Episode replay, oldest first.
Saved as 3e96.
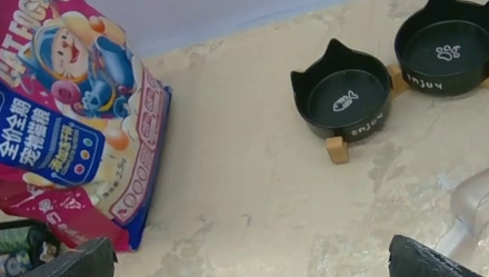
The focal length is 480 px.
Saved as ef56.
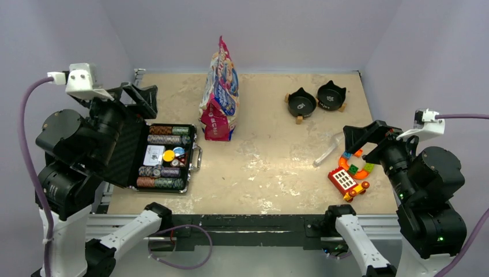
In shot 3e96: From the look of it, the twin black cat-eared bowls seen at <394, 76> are 65.2 cm from the camera.
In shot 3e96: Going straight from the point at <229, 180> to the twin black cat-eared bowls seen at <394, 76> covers 26.9 cm.
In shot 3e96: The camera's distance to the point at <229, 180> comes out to 69.7 cm.
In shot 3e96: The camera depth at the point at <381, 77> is 65.2 cm.
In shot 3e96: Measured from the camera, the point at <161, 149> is 78.3 cm away.
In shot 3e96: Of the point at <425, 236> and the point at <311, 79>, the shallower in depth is the point at <425, 236>.
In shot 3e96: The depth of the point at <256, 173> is 68.5 cm.
